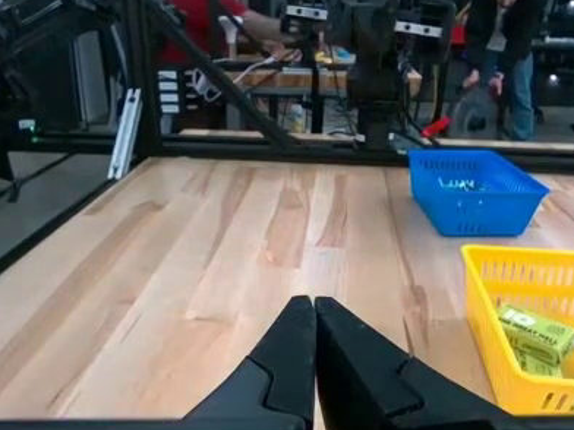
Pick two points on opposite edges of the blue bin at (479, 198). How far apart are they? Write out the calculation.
Physical span ≈ 14.2 cm
Edge pixels: (413, 193), (548, 193)
Span in the image = 548 - 413 = 135 px
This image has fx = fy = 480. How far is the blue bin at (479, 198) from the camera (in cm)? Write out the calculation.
Distance = focal length * physical span / span in the image = 480 * 14.2 / 135 = 50.5 cm
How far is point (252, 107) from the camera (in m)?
0.703
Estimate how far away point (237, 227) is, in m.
0.519
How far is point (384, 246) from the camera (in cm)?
48.1
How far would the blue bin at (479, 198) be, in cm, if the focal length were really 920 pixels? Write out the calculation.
Distance = focal length * physical span / span in the image = 920 * 14.2 / 135 = 96.8 cm
